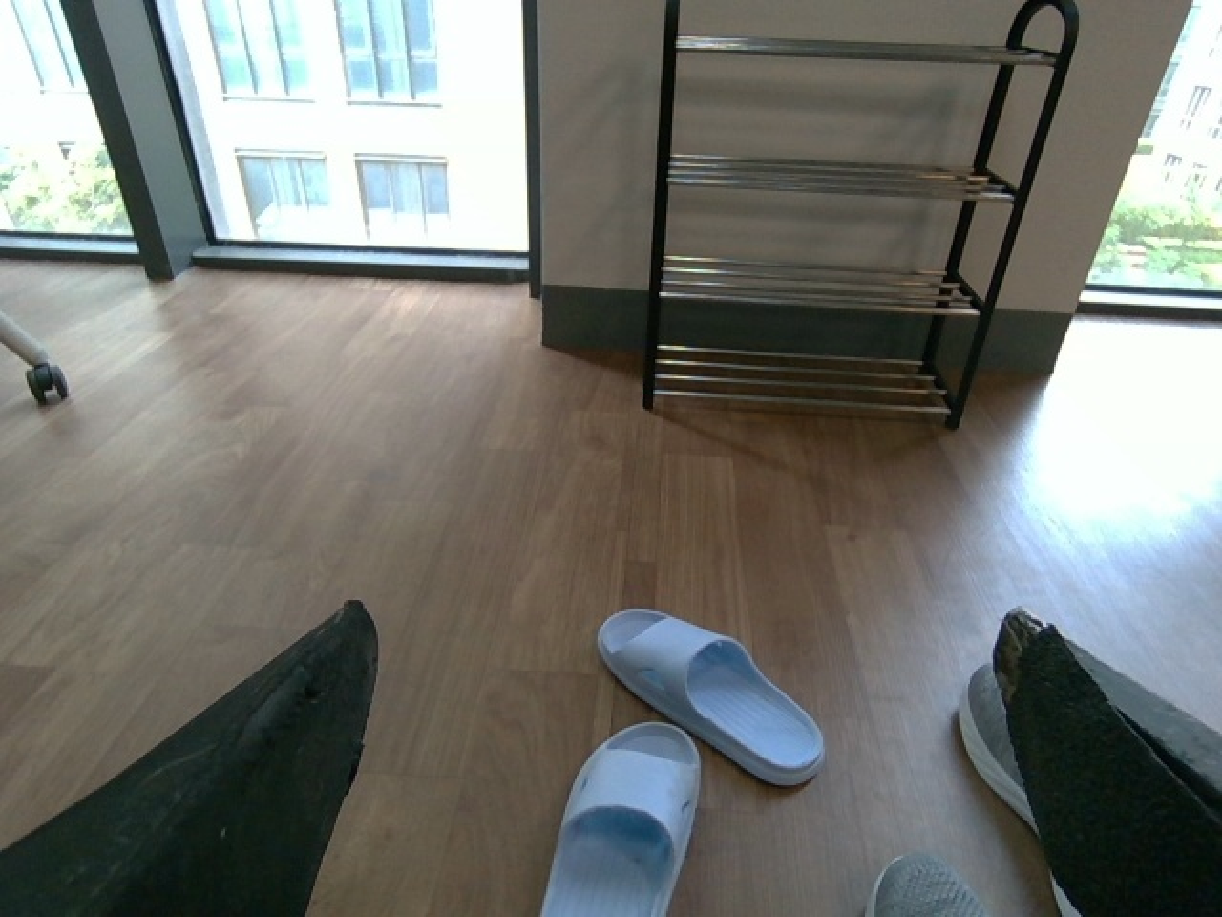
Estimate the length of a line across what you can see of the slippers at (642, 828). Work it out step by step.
True span ~ 9.5 cm
Endpoints: (565, 810), (690, 839)
Span in pixels = sqrt((690 - 565)**2 + (839 - 810)**2) = 128 px
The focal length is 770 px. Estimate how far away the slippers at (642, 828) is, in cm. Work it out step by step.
Distance from the camera = focal length * true span / span in pixels = 770 * 9.5 / 128 = 57.1 cm
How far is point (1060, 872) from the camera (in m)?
0.086
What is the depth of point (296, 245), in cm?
189.6
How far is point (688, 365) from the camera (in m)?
1.324
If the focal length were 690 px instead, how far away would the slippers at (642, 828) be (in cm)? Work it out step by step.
Distance from the camera = focal length * true span / span in pixels = 690 * 9.5 / 128 = 51.2 cm
